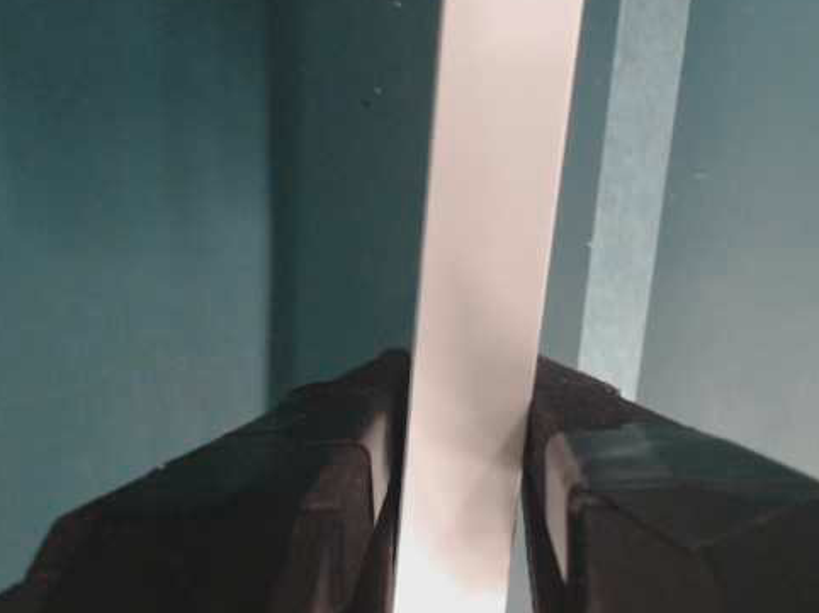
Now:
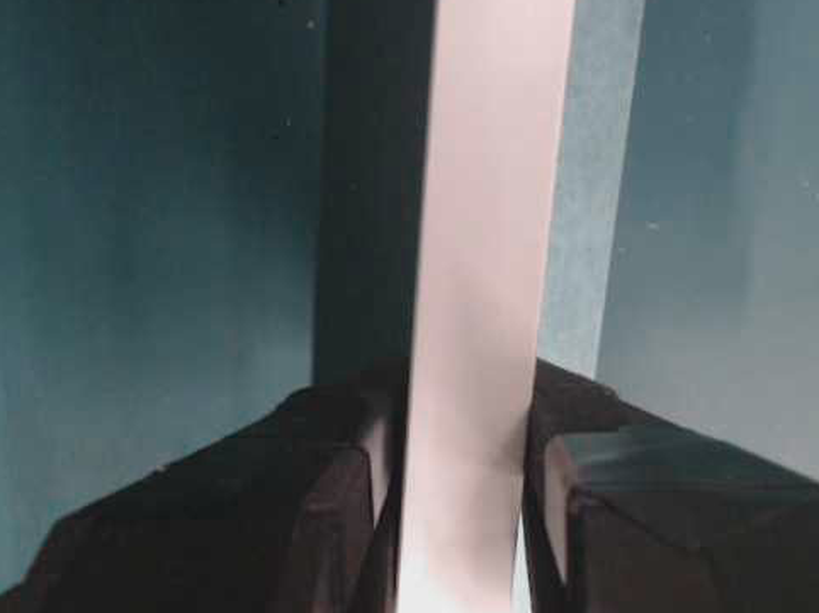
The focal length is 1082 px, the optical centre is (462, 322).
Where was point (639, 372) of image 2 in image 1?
[686, 306]
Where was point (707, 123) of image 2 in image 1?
[750, 85]
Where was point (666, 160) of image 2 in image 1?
[713, 118]
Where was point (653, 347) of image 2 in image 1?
[698, 284]
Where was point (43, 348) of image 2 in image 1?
[162, 288]
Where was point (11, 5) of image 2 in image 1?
out of view
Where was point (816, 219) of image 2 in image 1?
out of view
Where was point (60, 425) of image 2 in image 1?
[178, 355]
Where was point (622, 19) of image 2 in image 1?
out of view
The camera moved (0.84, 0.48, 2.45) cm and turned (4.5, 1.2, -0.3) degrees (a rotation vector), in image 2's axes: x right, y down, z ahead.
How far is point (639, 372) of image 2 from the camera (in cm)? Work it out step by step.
Same point in image 1: (686, 306)
Lens distortion: small
Corrected for the turn = (686, 306) rotated by (-4.5, -1.2, 0.3) degrees = (663, 392)
Parallax in x = 663 − 639 = 24 px
Pixels from centre = 663 − 462 = 201 px
Depth = (focal length × move right − pixels from centre × move ahead) / parallax = (1082 × 0.84 − 201 × 2.45) / 24 = (908.88 − 492.45) / 24 = 416.43 / 24 = 17.4 cm
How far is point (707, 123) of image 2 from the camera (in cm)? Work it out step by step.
Same point in image 1: (750, 85)
Lens distortion: small
Corrected for the turn = (750, 85) rotated by (-4.5, -1.2, 0.3) degrees = (723, 175)
Parallax in y = 175 − 123 = 52 px
Pixels from centre = 175 − 322 = -147 px
Depth = (focal length × move down − pixels from centre × move ahead) / parallax = (1082 × 0.48 − (-147) × 2.45) / 52 = (519.36 − (-360.15)) / 52 = 879.51 / 52 = 16.9 cm
